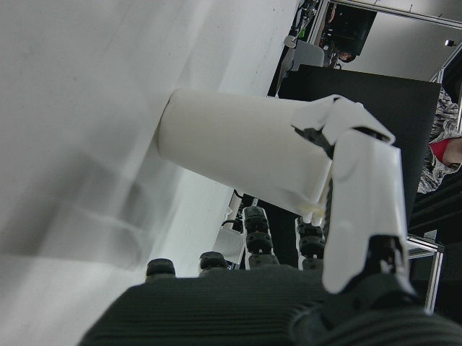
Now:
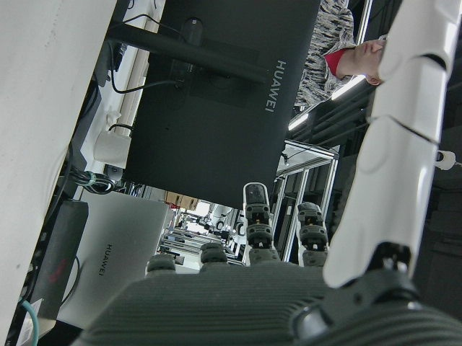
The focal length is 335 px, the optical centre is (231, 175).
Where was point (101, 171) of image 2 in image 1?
hidden
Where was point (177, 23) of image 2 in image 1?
hidden
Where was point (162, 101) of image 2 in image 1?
hidden
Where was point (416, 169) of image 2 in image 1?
moved
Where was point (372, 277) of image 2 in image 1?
on the gripper
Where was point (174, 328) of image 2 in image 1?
on the gripper
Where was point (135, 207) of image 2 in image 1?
hidden
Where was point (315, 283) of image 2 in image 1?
on the gripper
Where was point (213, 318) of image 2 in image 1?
on the gripper
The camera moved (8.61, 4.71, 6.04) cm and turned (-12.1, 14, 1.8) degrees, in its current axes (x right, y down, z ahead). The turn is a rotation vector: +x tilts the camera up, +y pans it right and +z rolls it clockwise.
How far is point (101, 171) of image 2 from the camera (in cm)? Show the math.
In image 1: hidden, so can't triangulate
Depth ≈ 85.5 cm
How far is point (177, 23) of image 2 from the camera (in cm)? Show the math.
In image 1: hidden, so can't triangulate
Depth ≈ 67.3 cm
